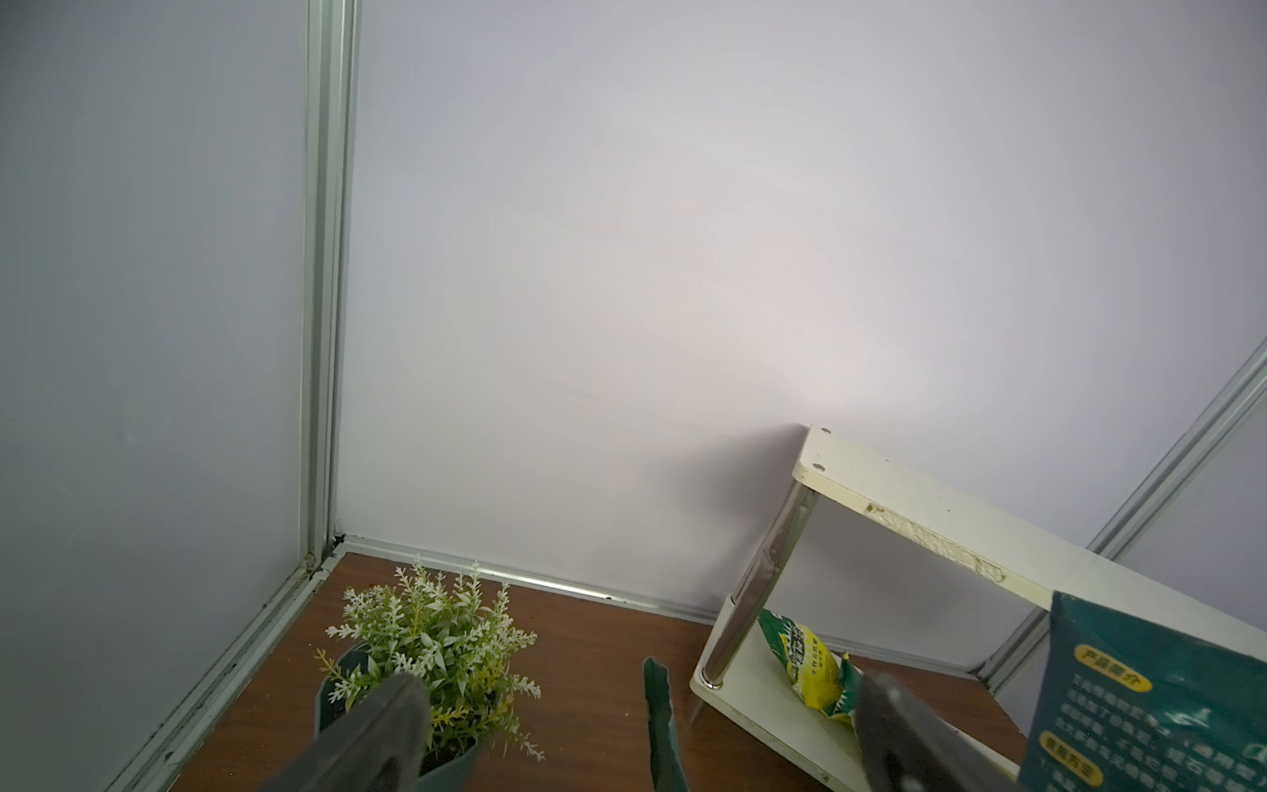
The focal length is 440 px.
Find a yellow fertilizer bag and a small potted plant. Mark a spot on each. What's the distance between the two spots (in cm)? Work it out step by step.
Yellow fertilizer bag: at (825, 678), depth ~ 54.8 cm
Small potted plant: at (429, 631), depth ~ 34.2 cm
Gap across the image ~ 41.7 cm
Depth gap = 54.8 - 34.2 = 20.6 cm
Straight-line distance = sqrt(gap across the image**2 + depth gap**2) = sqrt(41.7**2 + 20.6**2) = 46.5 cm
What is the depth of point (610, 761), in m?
0.476
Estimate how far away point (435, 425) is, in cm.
58.3
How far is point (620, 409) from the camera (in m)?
0.586
